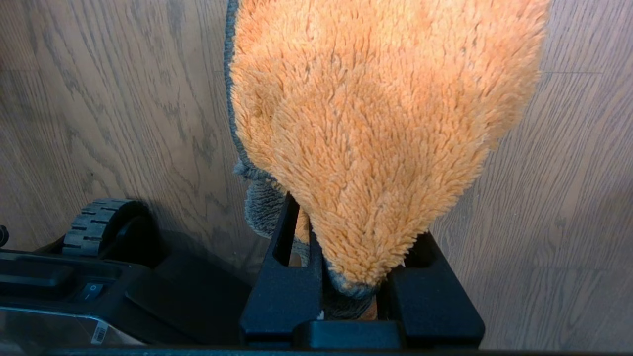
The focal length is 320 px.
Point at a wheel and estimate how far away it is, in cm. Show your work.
Pixel: (109, 213)
Opposite edges: (87, 205), (113, 242)
Span in the image = sqrt((113 - 87)**2 + (242 - 205)**2) = 45 px
Actual span ~ 6.5 cm
Distance from the camera = focal length * actual span / span in the image = 320 * 6.5 / 45 = 46.2 cm
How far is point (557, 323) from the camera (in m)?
0.557
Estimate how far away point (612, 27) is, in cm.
35.2
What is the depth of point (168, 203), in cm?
52.3
